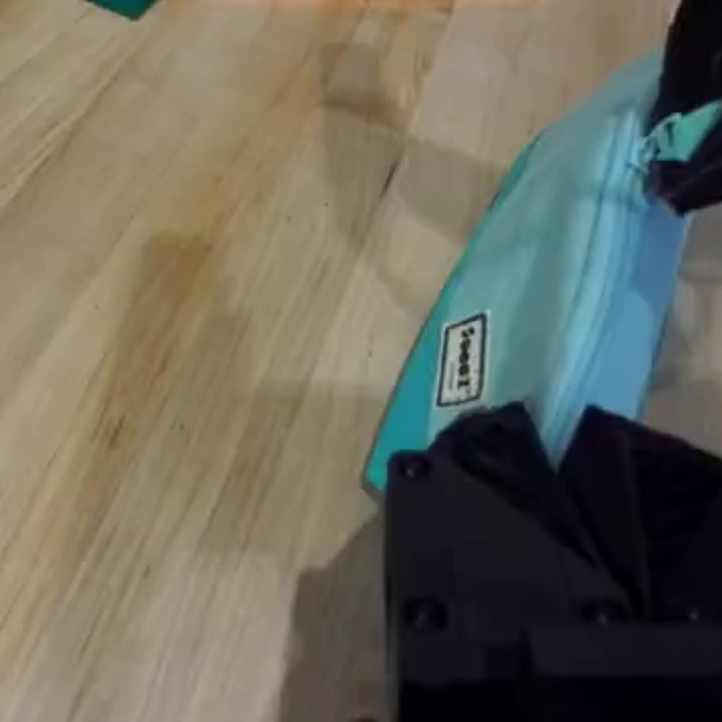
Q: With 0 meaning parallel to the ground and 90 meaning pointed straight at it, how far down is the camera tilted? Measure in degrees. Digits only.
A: 55
